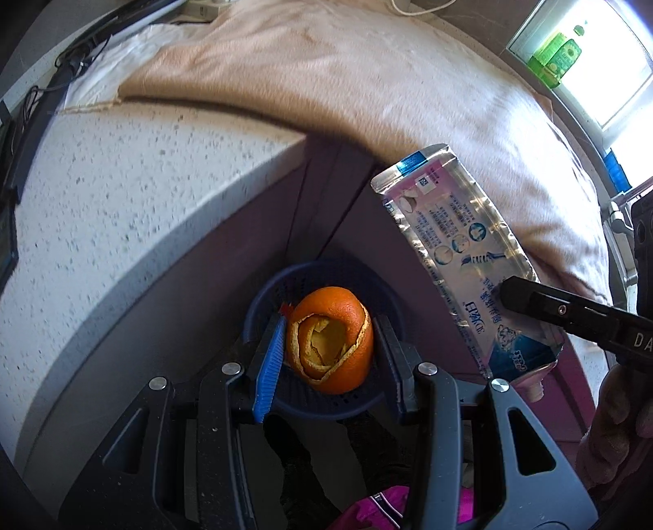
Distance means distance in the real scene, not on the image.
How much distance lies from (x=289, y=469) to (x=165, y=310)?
28.30 inches

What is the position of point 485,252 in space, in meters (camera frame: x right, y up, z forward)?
(0.087, 0.003, 0.120)

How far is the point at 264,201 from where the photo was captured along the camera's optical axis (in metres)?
0.221

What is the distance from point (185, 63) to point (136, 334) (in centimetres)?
23.4

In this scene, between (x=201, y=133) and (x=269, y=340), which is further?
(x=201, y=133)

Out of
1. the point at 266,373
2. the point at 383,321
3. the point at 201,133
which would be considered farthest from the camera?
the point at 201,133

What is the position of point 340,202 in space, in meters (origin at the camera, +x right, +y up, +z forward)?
(0.017, 0.075, 0.337)

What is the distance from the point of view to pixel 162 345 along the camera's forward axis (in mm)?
254

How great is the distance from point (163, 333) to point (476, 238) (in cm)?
31.0

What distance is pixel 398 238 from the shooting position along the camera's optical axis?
30.2 centimetres

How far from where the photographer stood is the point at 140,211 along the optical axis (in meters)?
0.105

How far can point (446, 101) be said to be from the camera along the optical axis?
0.186 meters

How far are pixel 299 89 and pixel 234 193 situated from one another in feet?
0.253

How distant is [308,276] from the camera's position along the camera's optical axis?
1.403 feet

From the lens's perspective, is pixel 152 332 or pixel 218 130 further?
pixel 152 332

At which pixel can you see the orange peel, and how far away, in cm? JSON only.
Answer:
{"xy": [330, 341], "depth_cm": 10.6}

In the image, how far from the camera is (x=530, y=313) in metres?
0.101

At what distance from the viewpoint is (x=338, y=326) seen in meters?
0.107
